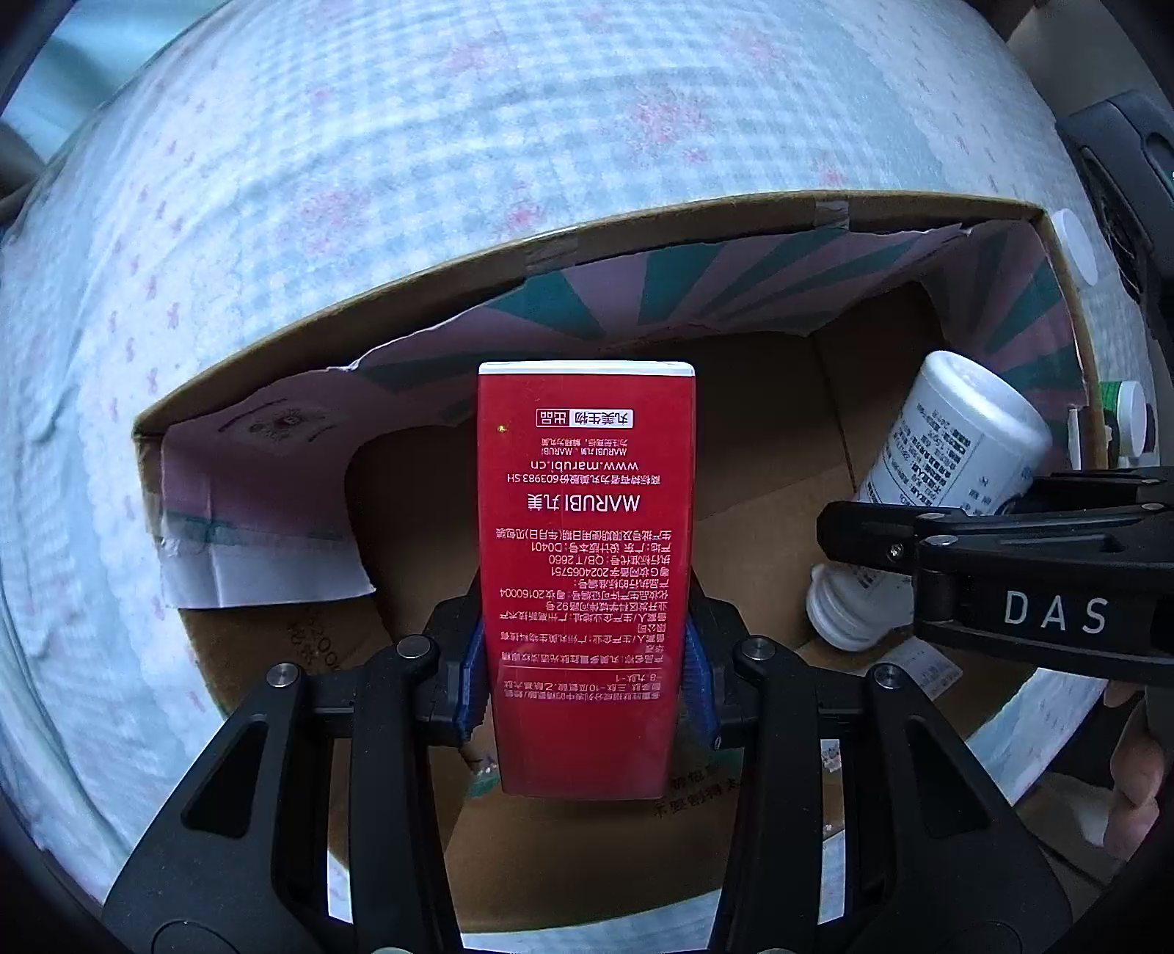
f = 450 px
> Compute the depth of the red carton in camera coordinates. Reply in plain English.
From the lens, the red carton is about 7.9 centimetres away.
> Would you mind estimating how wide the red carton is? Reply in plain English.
The red carton measures 3.9 centimetres across.
